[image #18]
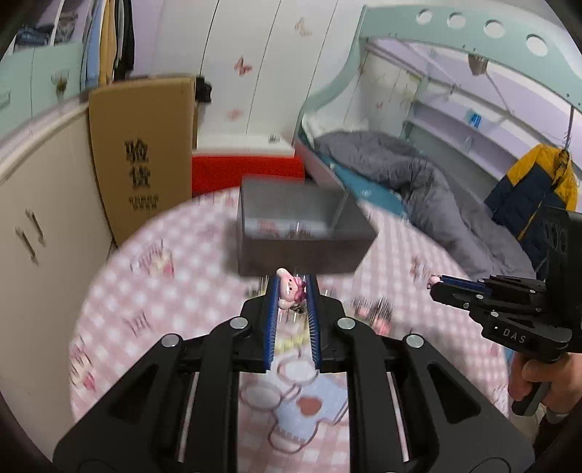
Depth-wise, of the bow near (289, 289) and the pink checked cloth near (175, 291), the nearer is the bow.
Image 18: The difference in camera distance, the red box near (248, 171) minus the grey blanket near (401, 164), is twenty-two centimetres.
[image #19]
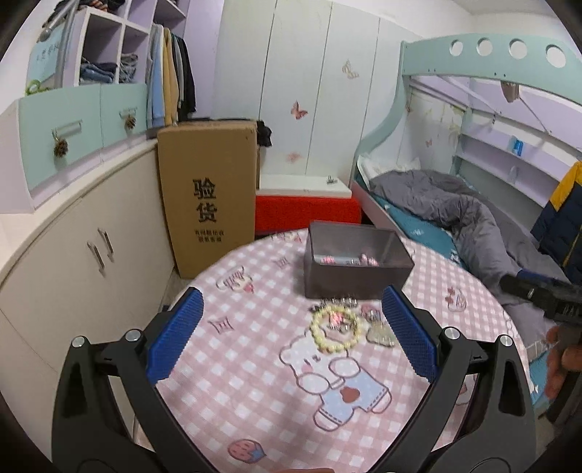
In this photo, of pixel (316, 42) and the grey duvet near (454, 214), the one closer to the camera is the grey duvet near (454, 214).
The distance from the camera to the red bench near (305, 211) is one hundred forty-eight centimetres.
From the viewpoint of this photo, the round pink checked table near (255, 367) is twenty centimetres away.
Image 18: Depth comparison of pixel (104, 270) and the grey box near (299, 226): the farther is the grey box near (299, 226).
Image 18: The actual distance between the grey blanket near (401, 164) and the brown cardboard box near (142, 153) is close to one hundred twenty-seven centimetres.
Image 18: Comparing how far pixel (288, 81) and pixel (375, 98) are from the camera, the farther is pixel (375, 98).
